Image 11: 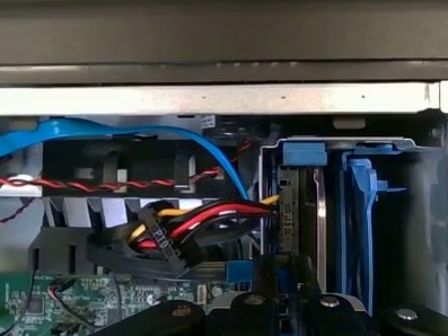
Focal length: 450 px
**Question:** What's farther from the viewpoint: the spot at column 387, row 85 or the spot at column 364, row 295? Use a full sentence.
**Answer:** As for the spot at column 387, row 85 and the spot at column 364, row 295, the farther away is the spot at column 364, row 295.

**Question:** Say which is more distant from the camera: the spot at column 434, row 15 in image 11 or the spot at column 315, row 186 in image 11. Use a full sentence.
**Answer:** Of the spot at column 434, row 15 in image 11 and the spot at column 315, row 186 in image 11, the more remote from the camera is the spot at column 315, row 186 in image 11.

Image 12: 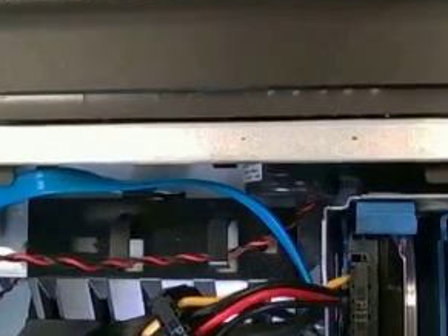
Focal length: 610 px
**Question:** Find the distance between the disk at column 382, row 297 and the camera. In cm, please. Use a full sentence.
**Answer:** From where the picture was taken, the disk at column 382, row 297 is about 16.2 centimeters away.

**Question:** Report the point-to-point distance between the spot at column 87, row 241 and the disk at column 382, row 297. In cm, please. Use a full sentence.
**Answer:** The vector from the spot at column 87, row 241 to the disk at column 382, row 297 has a length of 12.2 centimeters.

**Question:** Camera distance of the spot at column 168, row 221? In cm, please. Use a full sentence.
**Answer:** The depth of the spot at column 168, row 221 is 22.8 centimeters.

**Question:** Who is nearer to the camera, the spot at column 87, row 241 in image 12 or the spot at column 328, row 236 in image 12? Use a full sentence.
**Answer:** Between the spot at column 87, row 241 in image 12 and the spot at column 328, row 236 in image 12, the one that comes first in depth is the spot at column 328, row 236 in image 12.

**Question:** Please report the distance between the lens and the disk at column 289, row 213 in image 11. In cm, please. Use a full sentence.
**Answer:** The z-distance from the camera to the disk at column 289, row 213 in image 11 is 16.2 centimeters.

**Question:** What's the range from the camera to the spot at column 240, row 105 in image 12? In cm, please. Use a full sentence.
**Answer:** The depth at the spot at column 240, row 105 in image 12 is 15.8 centimeters.

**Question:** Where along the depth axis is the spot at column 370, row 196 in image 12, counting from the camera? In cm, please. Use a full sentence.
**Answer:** Looking through the camera, the spot at column 370, row 196 in image 12 is about 16.3 centimeters away.

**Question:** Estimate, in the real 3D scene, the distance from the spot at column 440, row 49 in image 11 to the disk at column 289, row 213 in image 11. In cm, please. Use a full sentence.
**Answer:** The distance separating the spot at column 440, row 49 in image 11 and the disk at column 289, row 213 in image 11 is roughly 7.8 centimeters.

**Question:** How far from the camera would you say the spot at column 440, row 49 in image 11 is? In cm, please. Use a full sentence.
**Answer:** The spot at column 440, row 49 in image 11 is at a depth of 14.8 centimeters.

